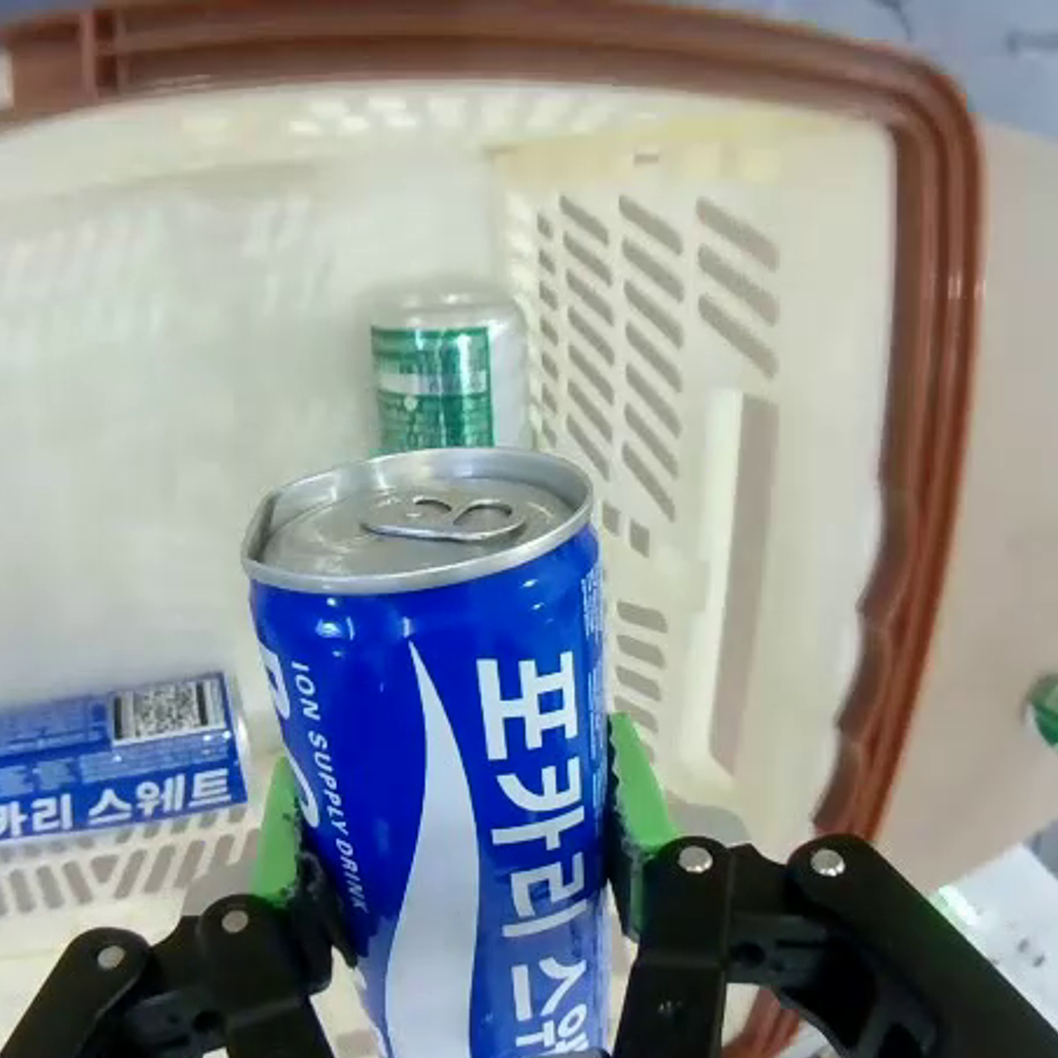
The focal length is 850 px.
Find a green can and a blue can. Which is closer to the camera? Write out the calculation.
Green can: at (451, 377), depth ≈ 26.3 cm
Blue can: at (442, 704), depth ≈ 10.6 cm
Comparison: 10.6 < 26.3
Closer: blue can
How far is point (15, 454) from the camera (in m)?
0.277
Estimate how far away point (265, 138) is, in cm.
25.6
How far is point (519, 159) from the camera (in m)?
0.263
